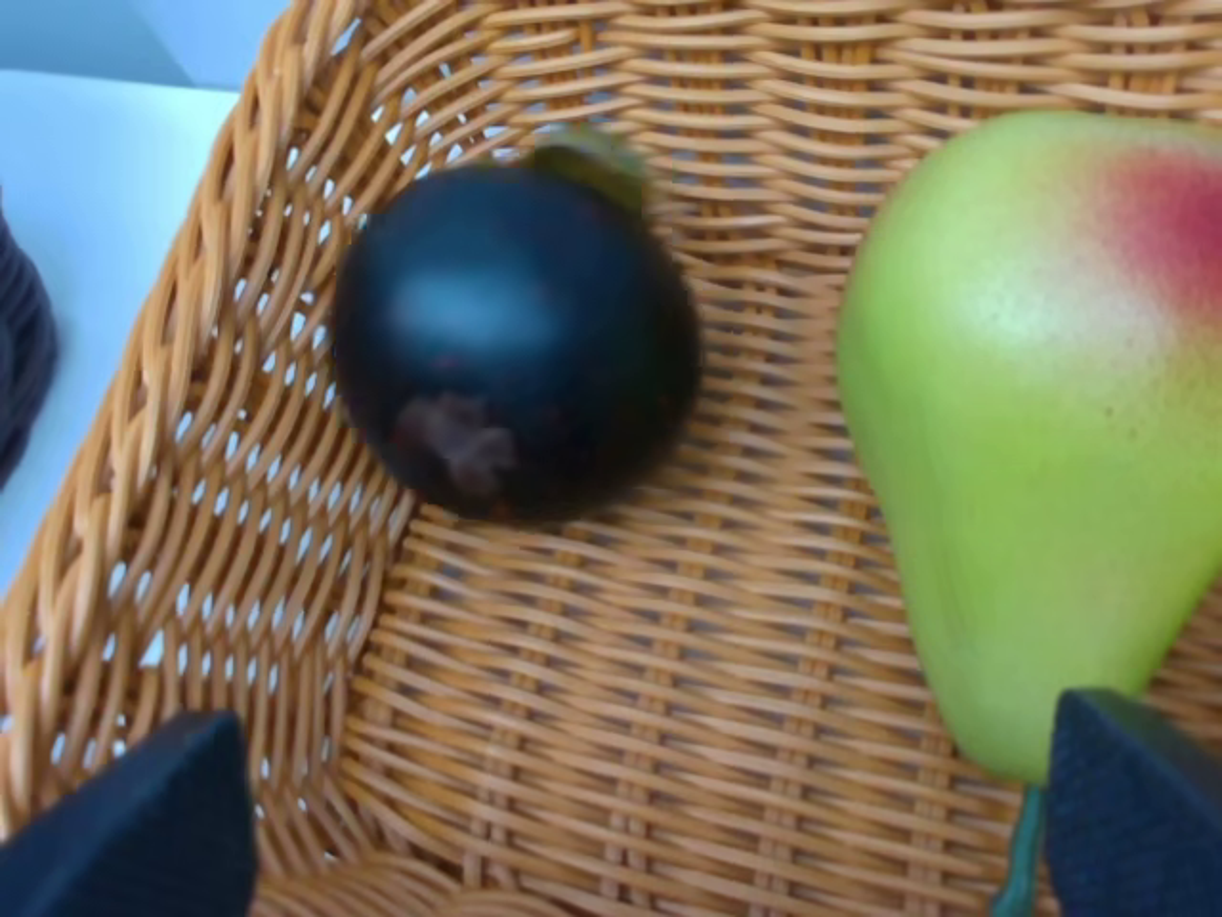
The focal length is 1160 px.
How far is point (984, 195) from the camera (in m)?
0.165
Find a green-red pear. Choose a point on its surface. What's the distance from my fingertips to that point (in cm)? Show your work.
Where the fingertips would meet: at (640, 752), depth ≈ 12.0 cm
Green-red pear: at (1043, 421), depth ≈ 16.0 cm
Ahead = object depth − fingertip depth = 16.0 − 12.0 = 4.0 cm
Right of the fingertips ≈ 5.6 cm
Down from the fingertips ≈ -3.5 cm
Total distance = √(ahead² + right² + down²) = √(4.0² + 5.6² + (-3.5)²) = 7.7 cm
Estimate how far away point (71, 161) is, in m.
0.298
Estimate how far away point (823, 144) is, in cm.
22.2
